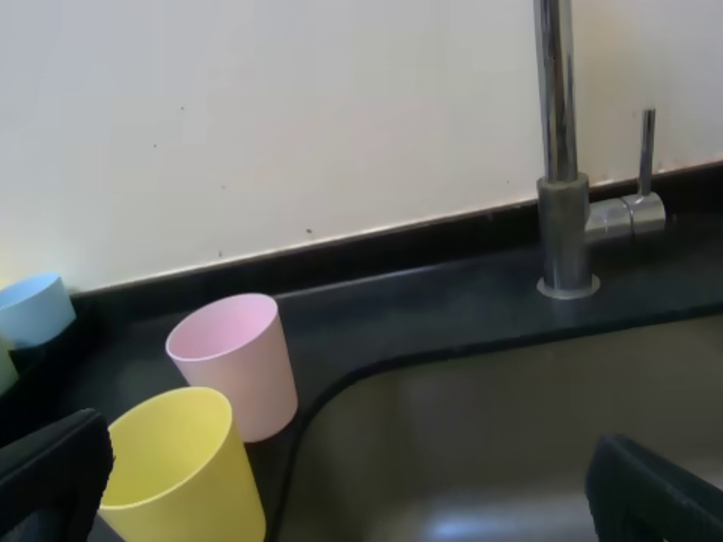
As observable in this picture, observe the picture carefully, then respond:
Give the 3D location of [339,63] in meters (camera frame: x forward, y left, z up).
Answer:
(0.431, 0.019, 0.180)

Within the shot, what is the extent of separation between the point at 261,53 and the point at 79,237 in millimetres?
271

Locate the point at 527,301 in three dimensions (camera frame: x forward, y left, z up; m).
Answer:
(0.400, -0.134, -0.025)

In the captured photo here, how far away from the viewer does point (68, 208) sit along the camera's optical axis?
495 millimetres

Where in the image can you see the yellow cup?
(183,467)

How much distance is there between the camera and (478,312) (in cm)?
40.2

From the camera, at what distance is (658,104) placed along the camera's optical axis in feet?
1.46

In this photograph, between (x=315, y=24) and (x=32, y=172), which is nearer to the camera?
(x=315, y=24)

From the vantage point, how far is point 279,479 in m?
0.30

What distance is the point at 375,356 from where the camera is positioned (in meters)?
0.38

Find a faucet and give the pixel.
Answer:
(562,151)

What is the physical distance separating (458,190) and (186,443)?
1.074 feet

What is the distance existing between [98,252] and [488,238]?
1.320 ft

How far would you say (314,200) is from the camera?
48.2 centimetres

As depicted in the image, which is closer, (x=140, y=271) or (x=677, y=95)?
(x=677, y=95)

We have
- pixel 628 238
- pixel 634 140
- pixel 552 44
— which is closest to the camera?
pixel 552 44

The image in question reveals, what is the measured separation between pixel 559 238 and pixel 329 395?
0.685 ft

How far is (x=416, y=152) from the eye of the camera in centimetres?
46.0

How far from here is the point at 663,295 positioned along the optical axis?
1.221ft
